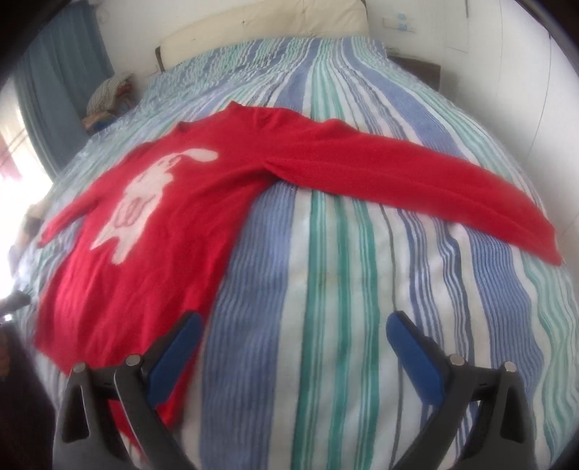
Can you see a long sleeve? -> yes
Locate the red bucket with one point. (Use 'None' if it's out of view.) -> None
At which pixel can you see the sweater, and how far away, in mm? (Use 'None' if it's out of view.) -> (173, 224), 197 mm
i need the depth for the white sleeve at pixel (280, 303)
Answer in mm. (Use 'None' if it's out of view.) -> None
